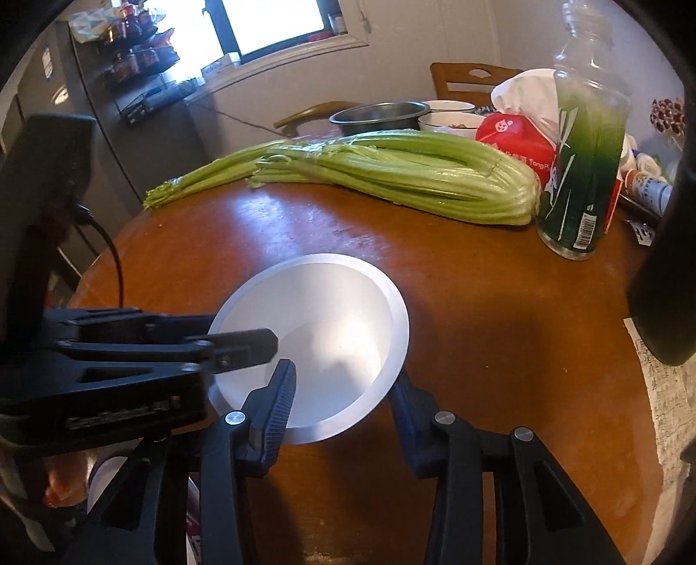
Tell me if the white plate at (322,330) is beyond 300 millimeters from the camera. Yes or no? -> No.
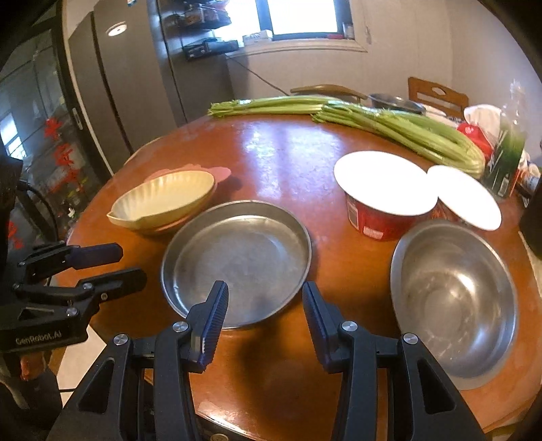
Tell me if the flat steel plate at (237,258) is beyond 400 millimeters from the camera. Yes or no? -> No.
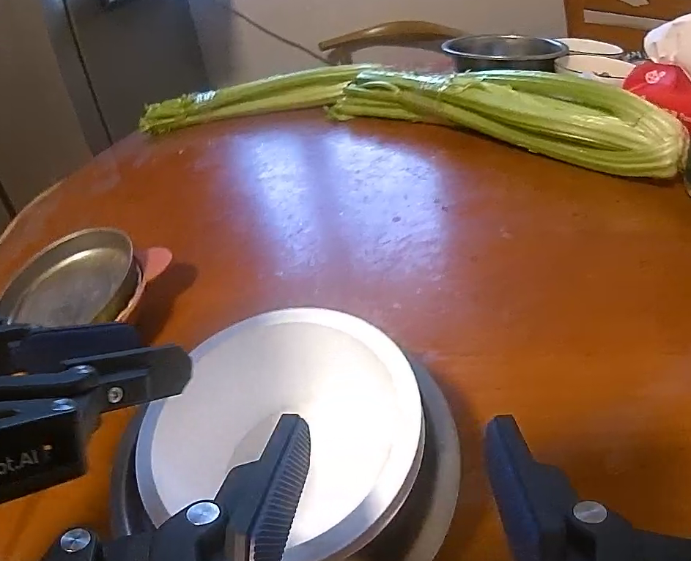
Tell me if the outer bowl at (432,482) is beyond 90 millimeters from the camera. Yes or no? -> Yes.
